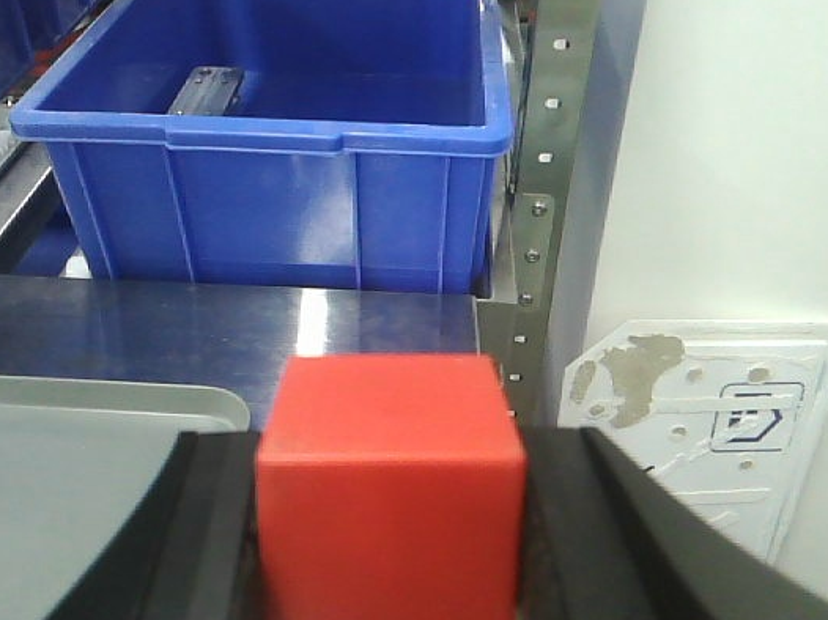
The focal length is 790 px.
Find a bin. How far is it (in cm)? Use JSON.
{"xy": [343, 172], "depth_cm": 55.1}
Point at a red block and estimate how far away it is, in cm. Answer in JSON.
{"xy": [392, 463], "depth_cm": 9.1}
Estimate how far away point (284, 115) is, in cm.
89.1
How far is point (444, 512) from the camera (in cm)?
9.6
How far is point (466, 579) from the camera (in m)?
0.10
